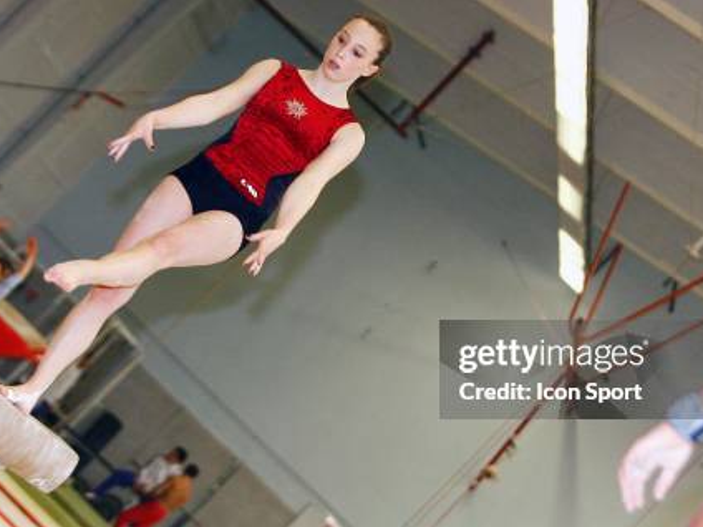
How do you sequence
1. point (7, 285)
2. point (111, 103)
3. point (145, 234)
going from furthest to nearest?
point (111, 103) > point (7, 285) > point (145, 234)

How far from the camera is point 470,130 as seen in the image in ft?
51.2

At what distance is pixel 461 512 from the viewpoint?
15.0 meters

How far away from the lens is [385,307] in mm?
15831

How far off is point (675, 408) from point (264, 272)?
1216 cm

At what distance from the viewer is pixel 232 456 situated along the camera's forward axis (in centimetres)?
1537

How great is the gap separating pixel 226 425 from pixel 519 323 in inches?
122

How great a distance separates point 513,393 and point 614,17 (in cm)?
486

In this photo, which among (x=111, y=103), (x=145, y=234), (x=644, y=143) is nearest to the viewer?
(x=145, y=234)

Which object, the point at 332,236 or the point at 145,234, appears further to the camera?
the point at 332,236

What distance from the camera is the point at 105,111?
15.8 meters

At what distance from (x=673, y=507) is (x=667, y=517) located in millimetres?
116

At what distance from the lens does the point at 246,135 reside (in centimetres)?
640

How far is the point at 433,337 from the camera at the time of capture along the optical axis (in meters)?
15.6

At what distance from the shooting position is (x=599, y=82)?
40.7 ft

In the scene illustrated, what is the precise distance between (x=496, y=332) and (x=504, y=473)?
137 cm

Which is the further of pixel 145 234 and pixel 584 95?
pixel 584 95

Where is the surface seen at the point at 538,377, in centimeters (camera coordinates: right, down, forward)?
(183, 111, 1534)

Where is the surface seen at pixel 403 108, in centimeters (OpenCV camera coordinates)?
(54, -161, 1621)

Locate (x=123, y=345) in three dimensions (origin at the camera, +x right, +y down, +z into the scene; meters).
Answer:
(-2.13, 0.77, 14.64)

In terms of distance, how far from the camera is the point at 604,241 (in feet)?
43.0

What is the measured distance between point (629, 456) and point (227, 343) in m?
12.2

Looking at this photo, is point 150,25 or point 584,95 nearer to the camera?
point 584,95
